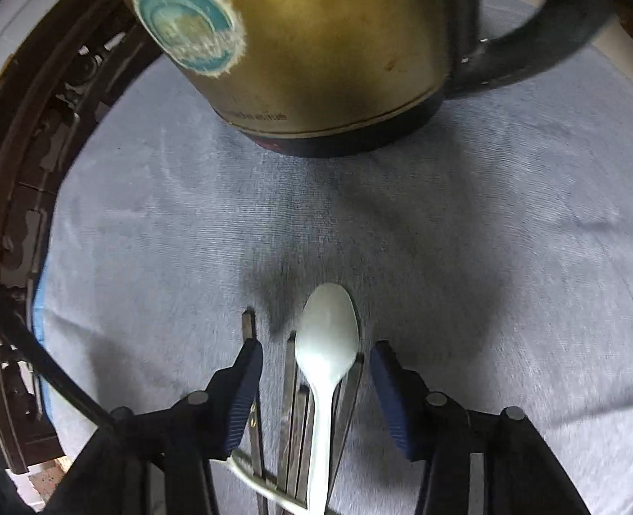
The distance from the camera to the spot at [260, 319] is 143 mm.
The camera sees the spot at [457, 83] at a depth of 116 mm.
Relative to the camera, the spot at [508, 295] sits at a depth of 109 mm.
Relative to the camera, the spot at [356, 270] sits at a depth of 133 mm.
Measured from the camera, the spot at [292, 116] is 106 mm away.
